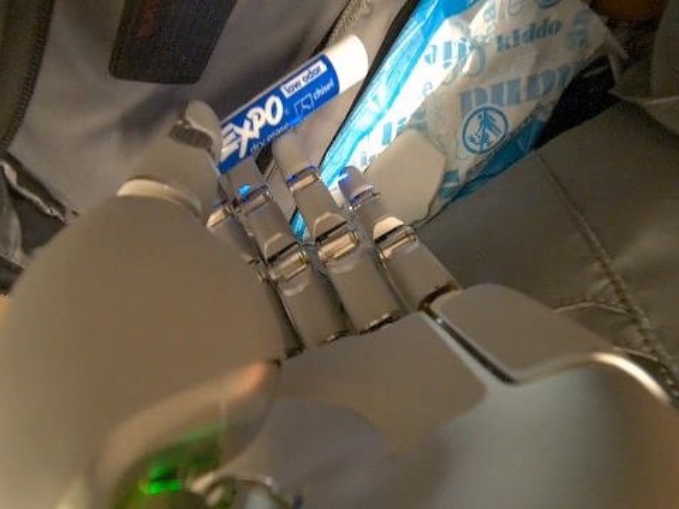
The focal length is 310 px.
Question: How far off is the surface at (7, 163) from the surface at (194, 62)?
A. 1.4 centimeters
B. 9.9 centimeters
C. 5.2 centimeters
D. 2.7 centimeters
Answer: B

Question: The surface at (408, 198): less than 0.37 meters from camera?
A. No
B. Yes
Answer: B

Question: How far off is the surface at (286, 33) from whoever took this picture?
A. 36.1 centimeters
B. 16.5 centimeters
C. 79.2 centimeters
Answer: B

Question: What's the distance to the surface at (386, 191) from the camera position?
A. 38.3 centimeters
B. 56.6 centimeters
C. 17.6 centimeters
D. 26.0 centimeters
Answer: D

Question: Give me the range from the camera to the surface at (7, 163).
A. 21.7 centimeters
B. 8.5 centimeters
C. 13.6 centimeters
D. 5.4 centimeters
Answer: C

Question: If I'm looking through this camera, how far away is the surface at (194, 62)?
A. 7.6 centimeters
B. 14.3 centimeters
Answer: B

